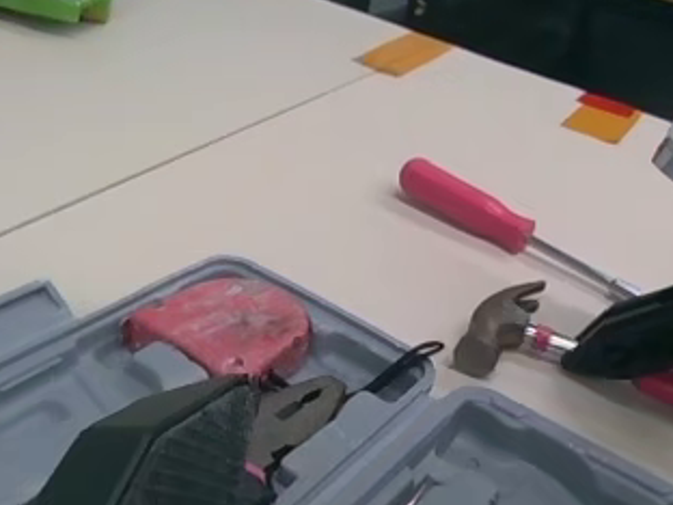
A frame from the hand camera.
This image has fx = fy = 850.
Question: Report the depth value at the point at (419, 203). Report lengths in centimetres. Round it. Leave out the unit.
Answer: 50

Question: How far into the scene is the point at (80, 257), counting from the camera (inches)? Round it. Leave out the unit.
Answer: 16

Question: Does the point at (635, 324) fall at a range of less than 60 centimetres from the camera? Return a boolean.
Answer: true

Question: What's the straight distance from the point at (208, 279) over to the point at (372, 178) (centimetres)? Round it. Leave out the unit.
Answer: 17

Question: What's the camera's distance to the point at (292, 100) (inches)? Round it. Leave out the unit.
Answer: 24

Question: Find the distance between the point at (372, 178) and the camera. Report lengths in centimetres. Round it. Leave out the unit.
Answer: 52

